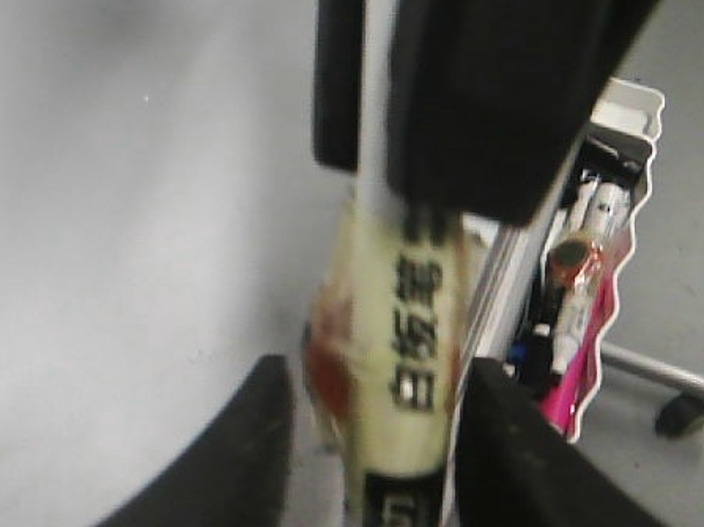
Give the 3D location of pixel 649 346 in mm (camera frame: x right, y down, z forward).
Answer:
(427, 119, 1121)

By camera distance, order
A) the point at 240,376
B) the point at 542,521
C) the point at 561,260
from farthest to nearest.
the point at 561,260, the point at 240,376, the point at 542,521

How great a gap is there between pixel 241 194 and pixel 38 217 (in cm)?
4.8

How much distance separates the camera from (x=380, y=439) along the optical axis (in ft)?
0.329

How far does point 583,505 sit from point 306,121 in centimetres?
14.2

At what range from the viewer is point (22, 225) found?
15.5 centimetres

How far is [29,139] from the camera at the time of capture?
15.8cm

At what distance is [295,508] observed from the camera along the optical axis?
183mm

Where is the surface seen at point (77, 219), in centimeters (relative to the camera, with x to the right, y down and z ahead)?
(-5.6, -0.9, 16.3)

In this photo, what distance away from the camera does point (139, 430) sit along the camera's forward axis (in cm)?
16.4

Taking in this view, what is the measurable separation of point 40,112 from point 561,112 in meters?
0.110

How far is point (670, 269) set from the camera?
1.183 m

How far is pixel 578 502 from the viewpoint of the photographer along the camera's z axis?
7.9 centimetres

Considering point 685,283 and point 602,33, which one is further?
point 685,283

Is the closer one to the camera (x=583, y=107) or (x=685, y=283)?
(x=583, y=107)

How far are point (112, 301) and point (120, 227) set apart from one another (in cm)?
1.6

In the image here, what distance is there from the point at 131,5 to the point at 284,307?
0.079 metres

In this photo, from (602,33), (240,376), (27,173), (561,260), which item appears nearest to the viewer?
(602,33)

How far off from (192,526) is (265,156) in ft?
0.427

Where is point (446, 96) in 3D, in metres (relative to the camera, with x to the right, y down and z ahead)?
(0.012, -0.021, 0.096)

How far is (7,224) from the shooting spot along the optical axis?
153 mm

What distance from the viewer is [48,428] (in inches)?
5.94

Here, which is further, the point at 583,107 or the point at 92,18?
the point at 92,18
